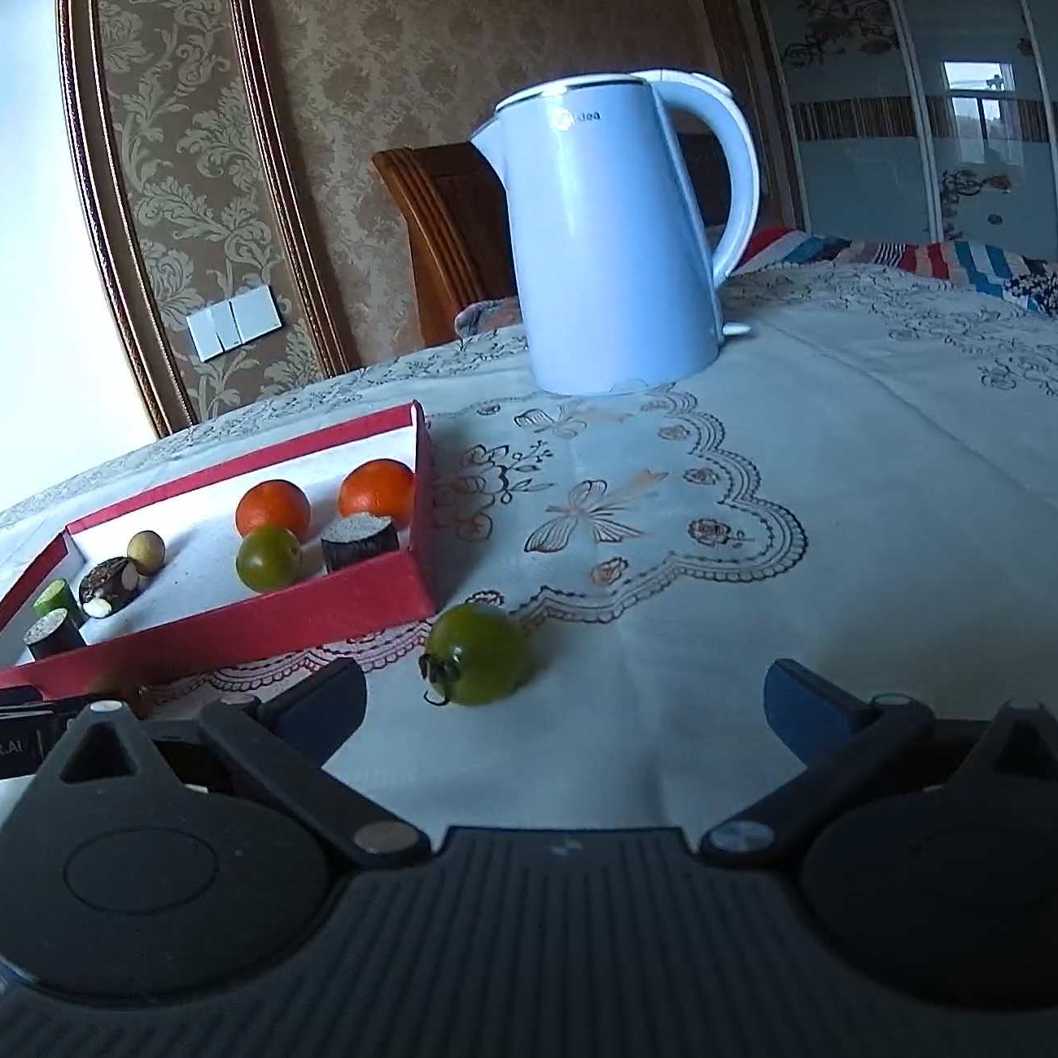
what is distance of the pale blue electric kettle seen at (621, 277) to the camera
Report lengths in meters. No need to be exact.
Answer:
From the lens, the pale blue electric kettle seen at (621, 277) is about 0.39 m away.
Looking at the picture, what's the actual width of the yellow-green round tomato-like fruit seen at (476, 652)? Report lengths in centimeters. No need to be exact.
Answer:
To fit around the yellow-green round tomato-like fruit seen at (476, 652), the fingers should spread 3 cm.
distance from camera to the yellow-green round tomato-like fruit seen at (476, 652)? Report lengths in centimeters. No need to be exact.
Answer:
Looking through the camera, the yellow-green round tomato-like fruit seen at (476, 652) is about 18 cm away.
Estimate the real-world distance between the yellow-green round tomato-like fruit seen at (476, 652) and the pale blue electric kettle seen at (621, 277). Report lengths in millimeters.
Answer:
The yellow-green round tomato-like fruit seen at (476, 652) and the pale blue electric kettle seen at (621, 277) are 302 mm apart.
